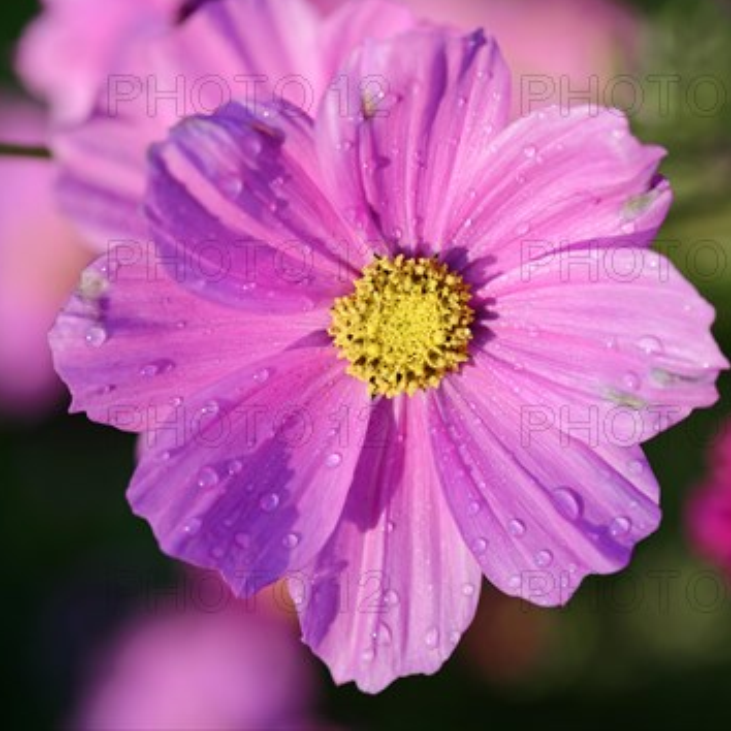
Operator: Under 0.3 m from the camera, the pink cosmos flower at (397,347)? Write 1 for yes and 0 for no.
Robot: 1
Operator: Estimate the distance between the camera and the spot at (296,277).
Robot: 0.204 m
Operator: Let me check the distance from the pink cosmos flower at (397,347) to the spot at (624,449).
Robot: 0.026 m
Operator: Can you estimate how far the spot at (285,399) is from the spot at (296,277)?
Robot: 0.013 m
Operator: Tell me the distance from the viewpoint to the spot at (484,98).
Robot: 0.194 m
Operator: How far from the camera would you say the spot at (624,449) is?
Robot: 0.196 m
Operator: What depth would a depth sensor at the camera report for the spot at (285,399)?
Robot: 0.206 m
